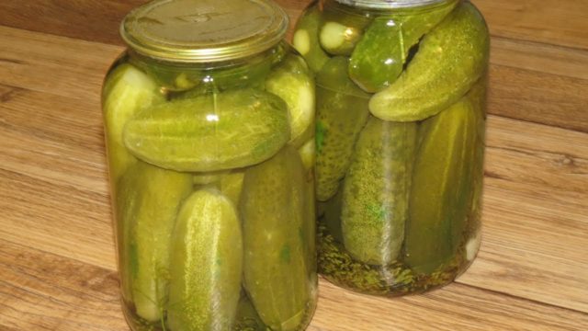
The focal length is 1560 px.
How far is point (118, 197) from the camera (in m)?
0.913
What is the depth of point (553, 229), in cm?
106.5
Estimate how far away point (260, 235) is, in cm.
89.4
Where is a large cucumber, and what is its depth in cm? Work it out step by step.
Pixel: (442, 188)
Opposite edges: (425, 272), (458, 101)
Size in pixels = √((458 - 425)² + (272 - 101)²) = 174 px
Physical size ≈ 10.6 cm
Depth = focal length · physical size / size in pixels = 1560 · 10.6 / 174 = 95.0 cm
